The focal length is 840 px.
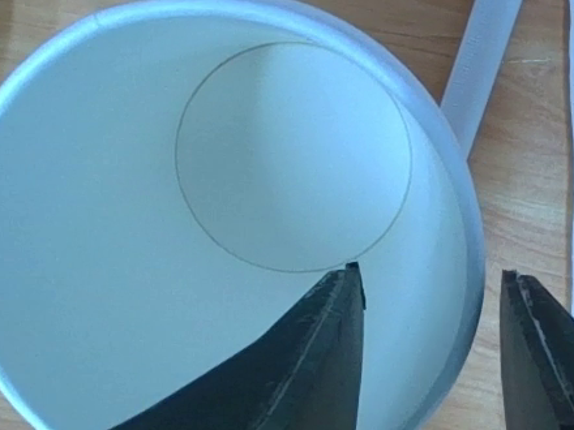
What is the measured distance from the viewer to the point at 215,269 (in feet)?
0.72

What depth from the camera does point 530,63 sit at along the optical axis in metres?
0.22

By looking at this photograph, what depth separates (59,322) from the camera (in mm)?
168

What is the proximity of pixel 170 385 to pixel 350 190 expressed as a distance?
0.07 m

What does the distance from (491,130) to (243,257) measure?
77 mm

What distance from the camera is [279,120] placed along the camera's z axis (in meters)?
0.22

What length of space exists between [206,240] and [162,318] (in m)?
0.04

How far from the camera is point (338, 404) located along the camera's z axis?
0.11 m

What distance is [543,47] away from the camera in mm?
222

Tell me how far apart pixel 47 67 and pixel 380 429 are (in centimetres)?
8.2

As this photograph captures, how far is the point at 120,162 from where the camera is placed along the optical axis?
19.1 cm

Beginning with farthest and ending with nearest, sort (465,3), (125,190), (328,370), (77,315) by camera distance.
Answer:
(465,3), (125,190), (77,315), (328,370)

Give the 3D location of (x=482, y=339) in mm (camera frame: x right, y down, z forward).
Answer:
(59, 38, 249)

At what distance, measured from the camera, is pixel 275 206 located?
0.23m

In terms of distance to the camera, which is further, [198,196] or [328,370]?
[198,196]

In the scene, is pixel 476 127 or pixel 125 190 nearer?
pixel 125 190

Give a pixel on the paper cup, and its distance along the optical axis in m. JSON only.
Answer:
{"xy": [195, 233], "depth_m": 0.221}

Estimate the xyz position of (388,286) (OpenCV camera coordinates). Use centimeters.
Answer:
(2.5, 1.7, 20.0)
